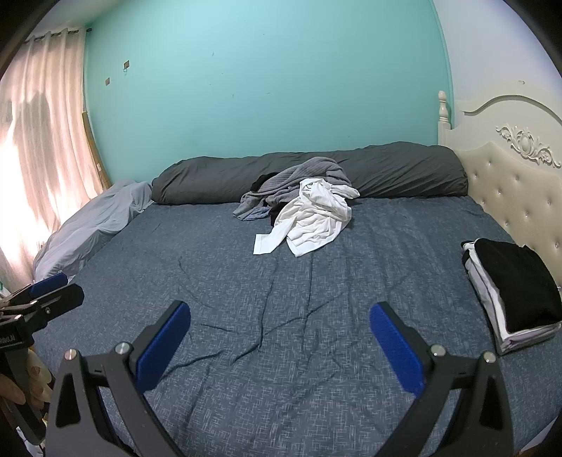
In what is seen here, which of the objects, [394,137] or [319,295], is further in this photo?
[394,137]

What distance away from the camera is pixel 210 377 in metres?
0.40

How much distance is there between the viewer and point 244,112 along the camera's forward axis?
3.832 ft

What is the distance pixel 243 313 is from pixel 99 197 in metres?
1.62

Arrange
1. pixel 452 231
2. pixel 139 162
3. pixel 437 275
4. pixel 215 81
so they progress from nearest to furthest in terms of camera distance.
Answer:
pixel 437 275, pixel 452 231, pixel 215 81, pixel 139 162

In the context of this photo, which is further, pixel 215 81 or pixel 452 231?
pixel 215 81

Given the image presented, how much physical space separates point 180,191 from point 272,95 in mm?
789

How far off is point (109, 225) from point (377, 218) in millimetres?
1439

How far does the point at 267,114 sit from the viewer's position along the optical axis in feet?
3.80

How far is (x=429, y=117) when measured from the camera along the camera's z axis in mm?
930

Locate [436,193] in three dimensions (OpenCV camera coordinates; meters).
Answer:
(0.764, -0.238, 0.843)

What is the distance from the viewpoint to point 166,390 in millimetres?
352

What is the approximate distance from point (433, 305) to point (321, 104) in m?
1.17

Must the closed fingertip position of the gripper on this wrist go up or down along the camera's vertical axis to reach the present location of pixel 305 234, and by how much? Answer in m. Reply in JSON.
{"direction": "up", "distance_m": 0.065}

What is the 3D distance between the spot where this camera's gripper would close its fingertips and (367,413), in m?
0.35

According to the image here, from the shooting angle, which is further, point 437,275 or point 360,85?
point 360,85

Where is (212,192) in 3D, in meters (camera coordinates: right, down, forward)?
(-0.362, -0.264, 1.093)

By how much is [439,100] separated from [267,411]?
5.343 ft

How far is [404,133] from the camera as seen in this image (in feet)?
3.42

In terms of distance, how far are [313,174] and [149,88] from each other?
1426mm

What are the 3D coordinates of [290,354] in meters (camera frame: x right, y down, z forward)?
(0.022, 0.245, 0.429)

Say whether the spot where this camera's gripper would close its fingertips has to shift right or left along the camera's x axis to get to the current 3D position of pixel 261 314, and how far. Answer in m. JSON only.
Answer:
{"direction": "left", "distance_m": 0.048}

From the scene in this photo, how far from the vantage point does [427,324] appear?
40.0 cm

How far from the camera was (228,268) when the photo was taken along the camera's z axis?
27.19 inches

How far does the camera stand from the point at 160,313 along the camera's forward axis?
1.796 ft

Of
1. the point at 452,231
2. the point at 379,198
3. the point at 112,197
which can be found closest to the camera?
the point at 452,231

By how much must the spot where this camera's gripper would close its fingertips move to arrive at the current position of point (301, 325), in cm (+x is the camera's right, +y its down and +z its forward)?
(4.8, 16.0, 35.4)
